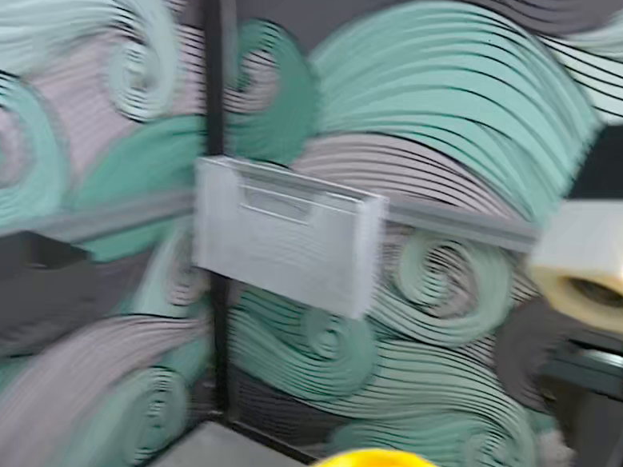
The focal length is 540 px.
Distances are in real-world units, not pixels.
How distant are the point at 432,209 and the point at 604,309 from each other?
55.8 centimetres

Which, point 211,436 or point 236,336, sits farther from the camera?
point 236,336

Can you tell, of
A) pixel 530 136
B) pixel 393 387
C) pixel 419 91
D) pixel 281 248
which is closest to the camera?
pixel 530 136

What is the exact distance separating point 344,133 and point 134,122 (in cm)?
28.1

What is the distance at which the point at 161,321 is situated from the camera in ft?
2.833

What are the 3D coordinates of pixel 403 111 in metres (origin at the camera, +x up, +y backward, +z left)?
(0.142, -0.722, -0.121)

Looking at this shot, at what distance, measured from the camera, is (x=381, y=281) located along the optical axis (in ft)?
2.589

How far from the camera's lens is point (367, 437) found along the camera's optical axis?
2.816ft

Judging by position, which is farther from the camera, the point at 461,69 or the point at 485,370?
the point at 485,370

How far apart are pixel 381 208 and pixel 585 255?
585mm

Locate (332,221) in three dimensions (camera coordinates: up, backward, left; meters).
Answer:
(0.010, -0.700, -0.028)

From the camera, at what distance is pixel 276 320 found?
2.989ft

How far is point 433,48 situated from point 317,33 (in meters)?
0.163

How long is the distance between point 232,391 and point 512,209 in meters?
0.602

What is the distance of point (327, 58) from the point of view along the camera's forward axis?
2.511 ft

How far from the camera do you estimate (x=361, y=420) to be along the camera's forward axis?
0.858m

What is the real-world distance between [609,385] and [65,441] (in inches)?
29.90

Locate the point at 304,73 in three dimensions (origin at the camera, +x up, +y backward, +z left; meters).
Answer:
(0.199, -0.788, 0.008)

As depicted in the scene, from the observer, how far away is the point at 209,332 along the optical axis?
963 millimetres

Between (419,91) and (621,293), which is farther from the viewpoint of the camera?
(419,91)

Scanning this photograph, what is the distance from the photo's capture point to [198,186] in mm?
815

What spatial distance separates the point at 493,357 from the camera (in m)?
0.720

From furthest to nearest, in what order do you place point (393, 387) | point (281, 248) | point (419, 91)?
point (393, 387) → point (281, 248) → point (419, 91)
